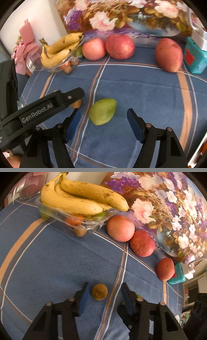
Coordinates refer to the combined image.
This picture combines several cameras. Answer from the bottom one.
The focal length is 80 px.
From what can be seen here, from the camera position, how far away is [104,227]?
0.198m

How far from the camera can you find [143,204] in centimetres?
15.9

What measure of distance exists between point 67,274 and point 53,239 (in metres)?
0.076

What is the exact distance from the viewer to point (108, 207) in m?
0.152

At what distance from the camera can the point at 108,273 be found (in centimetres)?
14.9

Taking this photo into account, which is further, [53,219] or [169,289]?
[169,289]

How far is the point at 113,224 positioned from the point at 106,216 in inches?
1.20

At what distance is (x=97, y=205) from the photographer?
0.124 meters

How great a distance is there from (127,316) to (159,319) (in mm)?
51

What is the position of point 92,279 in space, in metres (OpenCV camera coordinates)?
(-0.021, 0.029, 0.131)

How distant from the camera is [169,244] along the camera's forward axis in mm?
219

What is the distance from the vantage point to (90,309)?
0.362 ft

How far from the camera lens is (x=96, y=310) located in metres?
0.113

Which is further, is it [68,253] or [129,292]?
[68,253]

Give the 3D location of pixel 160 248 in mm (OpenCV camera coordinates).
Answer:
(211, -54, 246)

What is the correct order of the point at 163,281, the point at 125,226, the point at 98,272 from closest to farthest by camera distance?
the point at 98,272, the point at 125,226, the point at 163,281

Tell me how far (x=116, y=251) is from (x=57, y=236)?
0.134 meters
